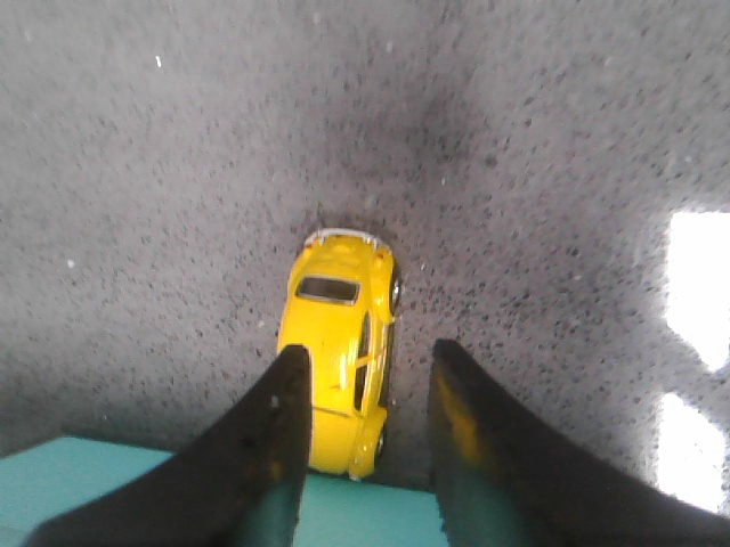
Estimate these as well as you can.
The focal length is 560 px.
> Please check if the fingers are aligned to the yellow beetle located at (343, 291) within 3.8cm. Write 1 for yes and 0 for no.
1
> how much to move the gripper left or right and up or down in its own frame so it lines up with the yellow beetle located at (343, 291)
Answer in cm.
left by 0.7cm / down by 2.2cm
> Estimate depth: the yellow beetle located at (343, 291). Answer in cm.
22.5cm
